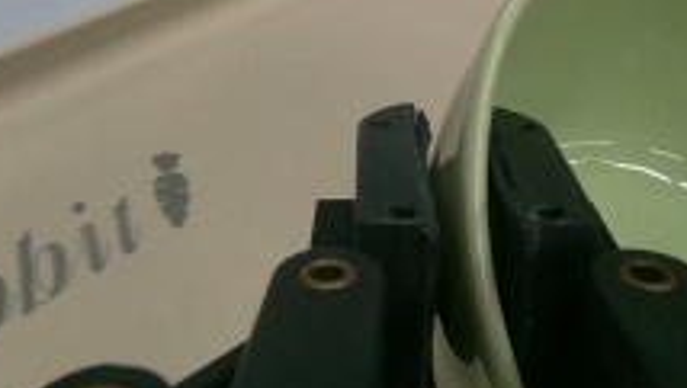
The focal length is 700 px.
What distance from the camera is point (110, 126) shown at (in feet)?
0.583

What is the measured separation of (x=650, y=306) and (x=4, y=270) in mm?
138

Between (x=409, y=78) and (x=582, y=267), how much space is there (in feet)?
0.452

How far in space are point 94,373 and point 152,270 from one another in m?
0.104

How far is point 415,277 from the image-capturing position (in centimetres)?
7.7

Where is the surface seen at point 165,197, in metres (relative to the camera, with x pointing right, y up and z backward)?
(-0.043, 0.000, -0.173)

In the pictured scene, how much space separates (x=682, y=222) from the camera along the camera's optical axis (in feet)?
0.491

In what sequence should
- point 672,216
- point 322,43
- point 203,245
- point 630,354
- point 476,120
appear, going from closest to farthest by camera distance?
point 630,354
point 476,120
point 672,216
point 203,245
point 322,43

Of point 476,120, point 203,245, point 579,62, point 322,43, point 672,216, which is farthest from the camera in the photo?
point 322,43

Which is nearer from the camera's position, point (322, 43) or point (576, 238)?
point (576, 238)

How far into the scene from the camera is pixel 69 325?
0.156 metres

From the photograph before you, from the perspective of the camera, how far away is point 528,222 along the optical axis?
2.95 inches

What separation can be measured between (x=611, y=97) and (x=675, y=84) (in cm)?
1.2

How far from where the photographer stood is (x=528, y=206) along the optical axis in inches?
3.01

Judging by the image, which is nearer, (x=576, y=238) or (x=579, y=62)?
(x=576, y=238)

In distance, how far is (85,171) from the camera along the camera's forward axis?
0.171 meters

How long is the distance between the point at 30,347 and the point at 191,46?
8.7 centimetres

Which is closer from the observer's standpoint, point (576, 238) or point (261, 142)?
point (576, 238)

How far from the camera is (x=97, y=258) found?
163mm

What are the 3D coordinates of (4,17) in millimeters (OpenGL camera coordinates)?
(-91, 47, -187)

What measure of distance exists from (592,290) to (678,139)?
88mm

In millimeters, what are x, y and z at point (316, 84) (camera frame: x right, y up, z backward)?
(-8, 31, -197)

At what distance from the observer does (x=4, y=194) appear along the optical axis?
16.5 centimetres
